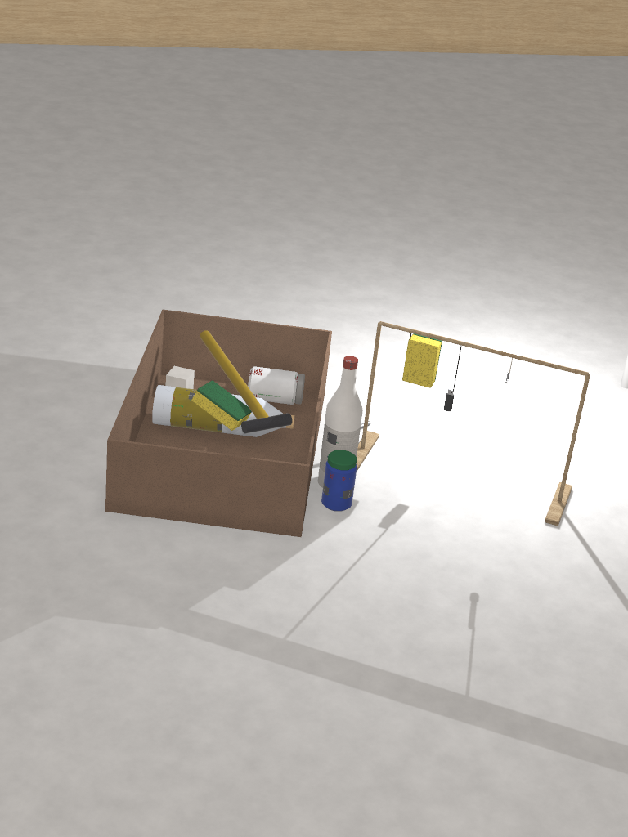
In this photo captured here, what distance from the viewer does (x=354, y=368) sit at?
2816 millimetres

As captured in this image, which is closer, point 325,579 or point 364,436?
point 325,579

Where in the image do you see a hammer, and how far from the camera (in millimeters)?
(245, 393), 3026 millimeters

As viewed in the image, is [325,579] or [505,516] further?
[505,516]

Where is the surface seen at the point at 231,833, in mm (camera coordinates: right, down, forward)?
(-126, 630, 2096)

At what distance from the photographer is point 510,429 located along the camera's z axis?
324.4 centimetres

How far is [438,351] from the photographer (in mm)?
2921

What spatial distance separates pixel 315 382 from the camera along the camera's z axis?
3.280m

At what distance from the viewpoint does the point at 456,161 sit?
4833 mm

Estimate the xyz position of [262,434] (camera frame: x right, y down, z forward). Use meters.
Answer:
(-0.114, 0.036, 3.075)

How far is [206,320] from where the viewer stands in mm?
3223

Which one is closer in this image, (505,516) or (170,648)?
(170,648)

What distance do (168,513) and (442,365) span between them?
99.4cm

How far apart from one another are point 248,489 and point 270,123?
255.1 cm

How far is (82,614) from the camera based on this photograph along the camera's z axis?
8.225 feet

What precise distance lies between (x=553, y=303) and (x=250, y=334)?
3.458ft

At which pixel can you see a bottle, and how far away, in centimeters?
(342, 417), 284.6 centimeters

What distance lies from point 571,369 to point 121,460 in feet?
3.047

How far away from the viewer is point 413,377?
2.954 m
